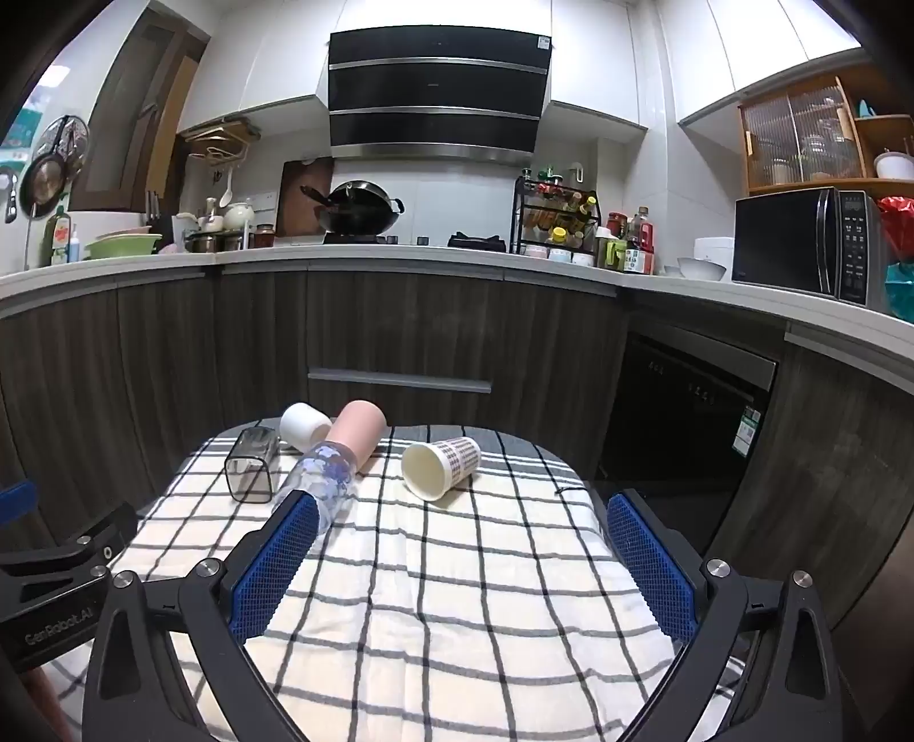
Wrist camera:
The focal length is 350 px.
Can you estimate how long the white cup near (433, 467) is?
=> Probably 3.9 inches.
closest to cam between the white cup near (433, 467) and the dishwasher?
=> The white cup is the nearer one.
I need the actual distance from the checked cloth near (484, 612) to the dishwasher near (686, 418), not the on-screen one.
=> Roughly 24.7 inches.
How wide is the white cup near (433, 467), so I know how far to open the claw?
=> 2.4 inches or so.
